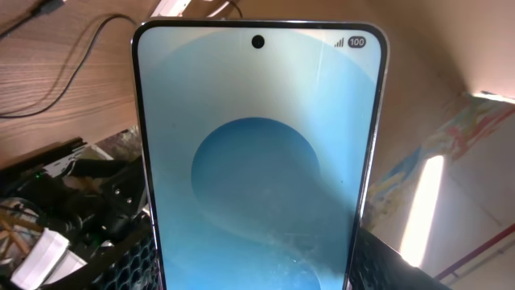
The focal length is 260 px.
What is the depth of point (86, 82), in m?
0.45
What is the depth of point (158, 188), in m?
0.08
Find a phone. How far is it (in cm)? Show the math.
Position in the image: (258, 89)
Edge pixels: (143, 154), (371, 156)
Size in the image = sqrt((371 - 143)^2 + (156 - 154)^2) = 228 px
Real size: about 6.9 cm
Depth = focal length * real size / size in the image = 260 * 6.9 / 228 = 7.9 cm
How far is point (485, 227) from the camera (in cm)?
230.7
